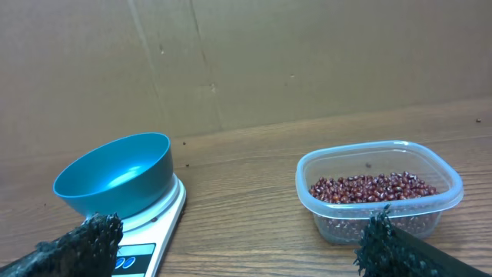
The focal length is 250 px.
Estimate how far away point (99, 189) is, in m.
0.41
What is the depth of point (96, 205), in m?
0.31
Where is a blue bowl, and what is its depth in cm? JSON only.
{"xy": [110, 191], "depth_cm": 30.1}
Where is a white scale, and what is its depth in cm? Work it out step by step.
Location: (149, 227)
Edges: (126, 218), (171, 237)
Apparent size = sqrt((171 - 126)^2 + (237 - 218)^2) = 49 px
Real size: about 6.7 cm
Depth = focal length * real size / apparent size = 250 * 6.7 / 49 = 34.2 cm
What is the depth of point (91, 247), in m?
0.08
